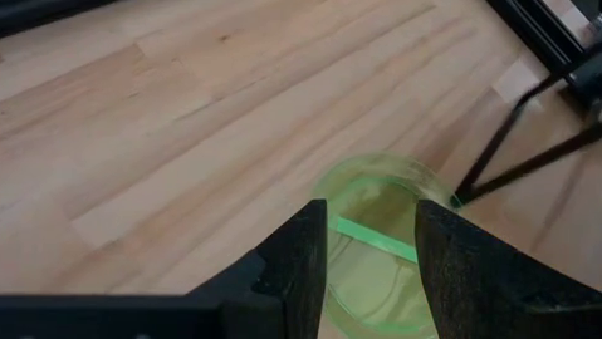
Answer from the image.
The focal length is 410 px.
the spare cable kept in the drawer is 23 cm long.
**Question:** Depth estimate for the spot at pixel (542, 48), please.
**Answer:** 0.492 meters

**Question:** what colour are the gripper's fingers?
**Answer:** black

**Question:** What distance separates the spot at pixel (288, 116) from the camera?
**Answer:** 0.339 meters

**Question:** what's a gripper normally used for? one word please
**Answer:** grasping

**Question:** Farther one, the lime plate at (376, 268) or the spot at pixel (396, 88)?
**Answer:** the spot at pixel (396, 88)

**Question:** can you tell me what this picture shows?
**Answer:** a robot gripper's two fingers are over a round, see-through green object on a wooden surface, with some dark thin bars off to the right.

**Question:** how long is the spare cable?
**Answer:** 23 cm

